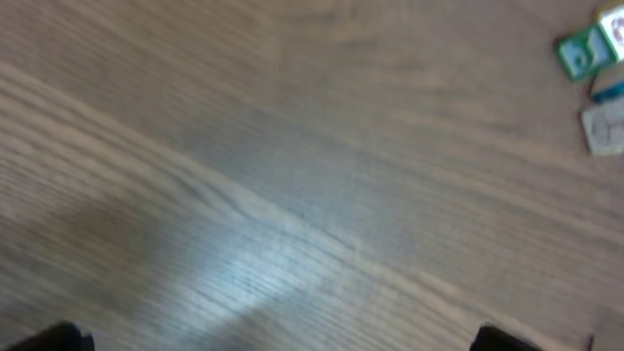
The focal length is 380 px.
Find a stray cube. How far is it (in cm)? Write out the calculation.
Pixel: (611, 121)
Opposite edges: (610, 101), (622, 152)
Size in the image = sqrt((622 - 610)^2 + (152 - 101)^2) = 52 px
True size ≈ 3.4 cm
Depth = focal length * true size / size in the image = 380 * 3.4 / 52 = 24.8 cm
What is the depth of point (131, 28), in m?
0.189
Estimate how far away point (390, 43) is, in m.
0.230
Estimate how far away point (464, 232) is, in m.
0.219
